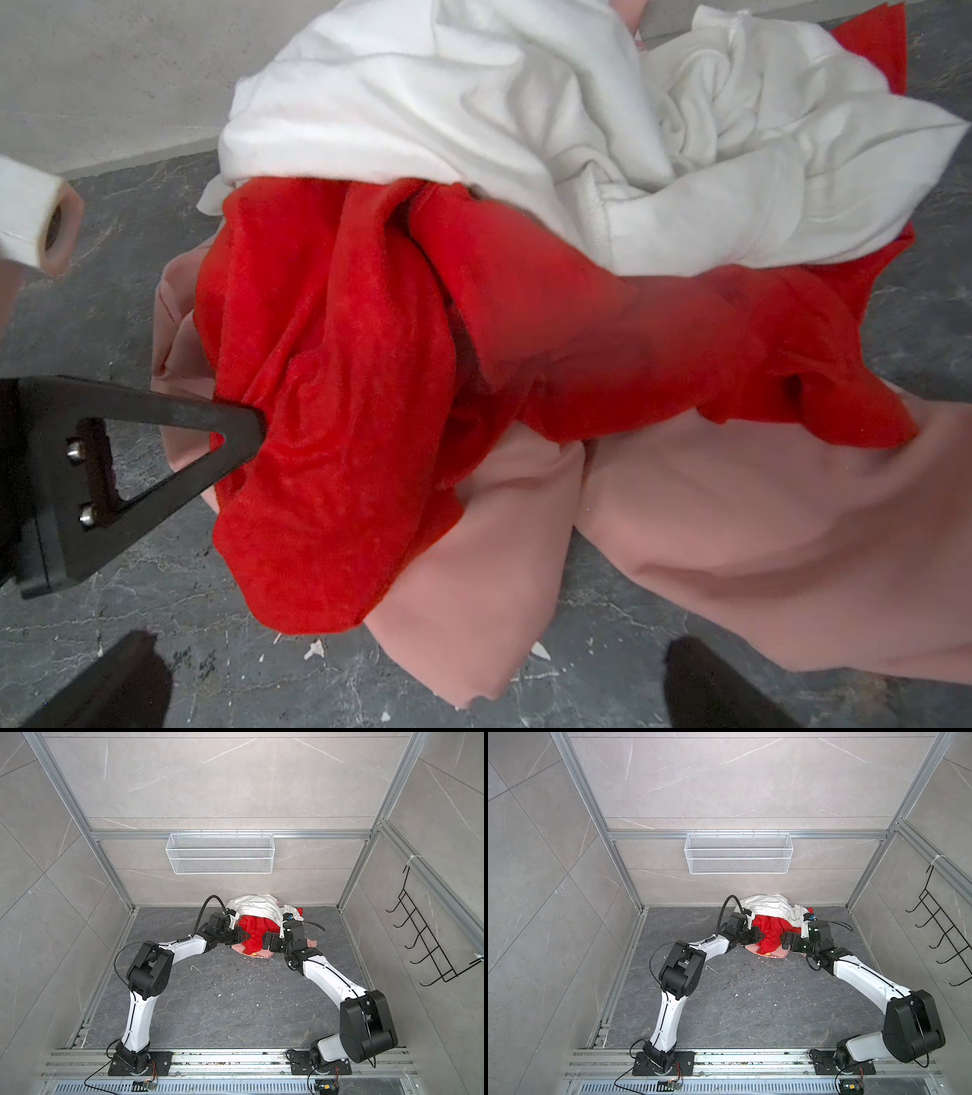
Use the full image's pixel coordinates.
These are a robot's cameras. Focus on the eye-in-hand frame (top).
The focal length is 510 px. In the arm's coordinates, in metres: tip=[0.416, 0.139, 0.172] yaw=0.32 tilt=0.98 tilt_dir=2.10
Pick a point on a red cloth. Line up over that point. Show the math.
Red cloth: at (346, 381)
Where the gripper would land: (501, 651)
Gap right in the picture ≈ -0.037 m
Gap up in the picture ≈ 0.077 m
Picture right, in the arm's axes = (cos(yaw), sin(yaw)) = (cos(0.32), sin(0.32)) = (0.949, 0.315)
Picture up, in the arm's axes = (-sin(yaw), cos(yaw)) = (-0.315, 0.949)
Move = gap right · picture right + gap up · picture up = -0.037 · (0.949, 0.315) + 0.077 · (-0.315, 0.949) = (-0.059, 0.061) m
Goal = tip + move = (0.416, 0.139) + (-0.059, 0.061) = (0.357, 0.200) m
Length of the move = √((-0.059)² + 0.061²) = 0.085 m
Already lined up (within 0.02 m)? 0.085 ≥ 0.02, so no
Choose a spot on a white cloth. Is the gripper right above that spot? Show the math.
White cloth: at (504, 92)
Where the gripper would land: (501, 651)
Gap right in the picture ≈ 0.030 m
Gap up in the picture ≈ 0.158 m
Picture right, in the arm's axes = (cos(yaw), sin(yaw)) = (cos(0.32), sin(0.32)) = (0.949, 0.315)
Picture up, in the arm's axes = (-sin(yaw), cos(yaw)) = (-0.315, 0.949)
Move = gap right · picture right + gap up · picture up = 0.030 · (0.949, 0.315) + 0.158 · (-0.315, 0.949) = (-0.021, 0.159) m
Goal = tip + move = (0.416, 0.139) + (-0.021, 0.159) = (0.395, 0.298) m
Length of the move = √((-0.021)² + 0.159²) = 0.160 m
Lined up (within 0.02 m)? 0.160 ≥ 0.02, so no
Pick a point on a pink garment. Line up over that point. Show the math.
Pink garment: at (821, 525)
Where the gripper would land: (501, 651)
Gap right in the picture ≈ 0.121 m
Gap up in the picture ≈ 0.039 m
Picture right, in the arm's axes = (cos(yaw), sin(yaw)) = (cos(0.32), sin(0.32)) = (0.949, 0.315)
Picture up, in the arm's axes = (-sin(yaw), cos(yaw)) = (-0.315, 0.949)
Move = gap right · picture right + gap up · picture up = 0.121 · (0.949, 0.315) + 0.039 · (-0.315, 0.949) = (0.103, 0.075) m
Goal = tip + move = (0.416, 0.139) + (0.103, 0.075) = (0.519, 0.214) m
Length of the move = √(0.103² + 0.075²) = 0.127 m
Already lined up (within 0.02 m)? 0.127 ≥ 0.02, so no
